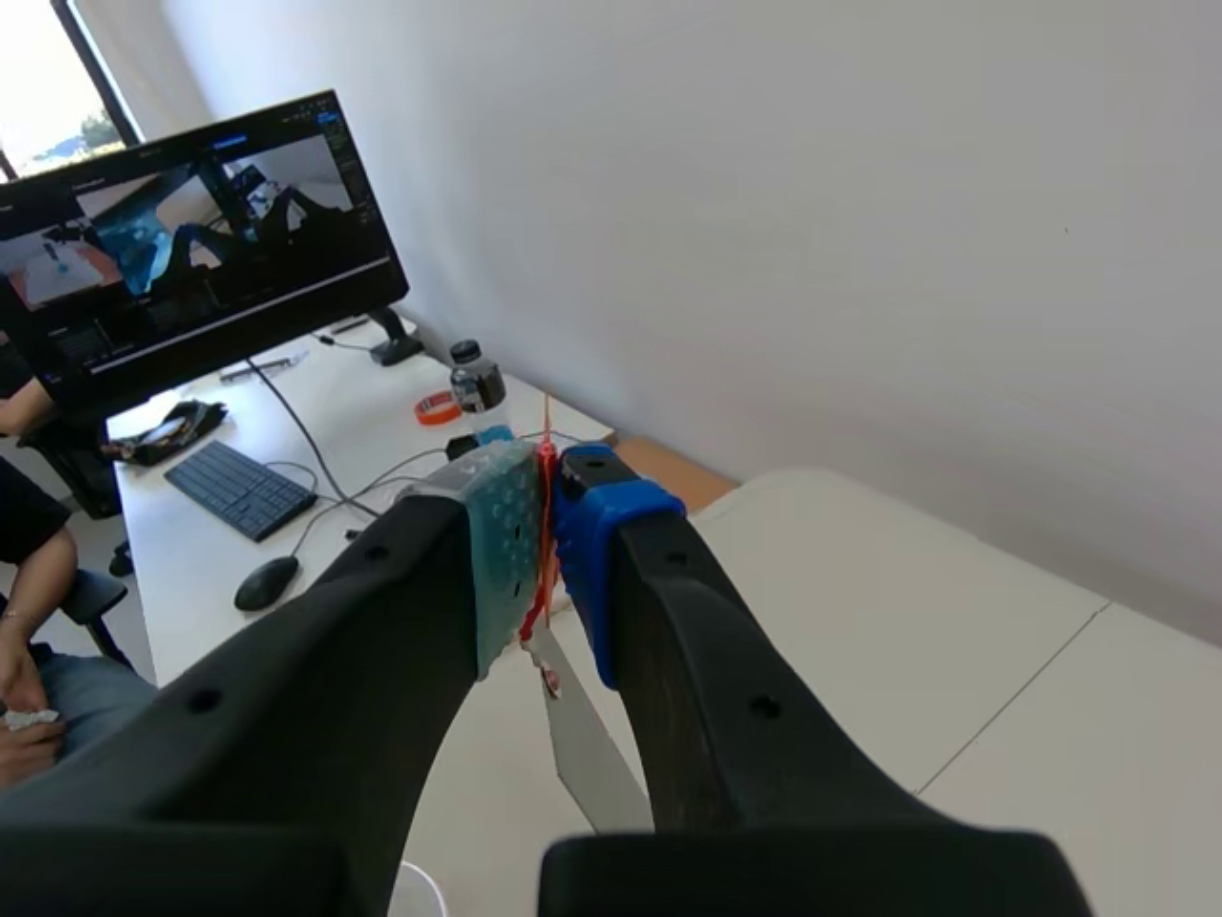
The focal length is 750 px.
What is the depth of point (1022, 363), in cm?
59.2
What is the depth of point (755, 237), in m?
0.767
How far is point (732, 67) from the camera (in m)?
0.685
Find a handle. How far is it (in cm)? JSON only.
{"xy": [547, 499], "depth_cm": 12.8}
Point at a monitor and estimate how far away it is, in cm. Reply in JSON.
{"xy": [199, 199], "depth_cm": 119.0}
